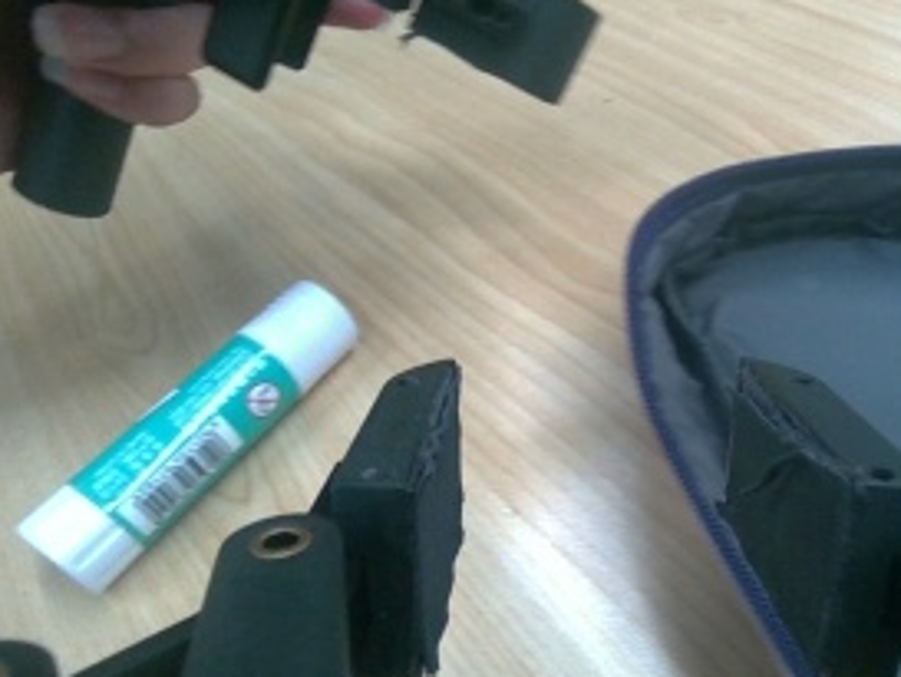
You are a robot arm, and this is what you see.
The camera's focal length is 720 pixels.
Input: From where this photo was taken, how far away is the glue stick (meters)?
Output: Approximately 0.171 m
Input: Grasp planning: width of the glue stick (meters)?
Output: Approximately 0.024 m
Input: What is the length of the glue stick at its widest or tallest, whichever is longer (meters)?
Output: Approximately 0.096 m
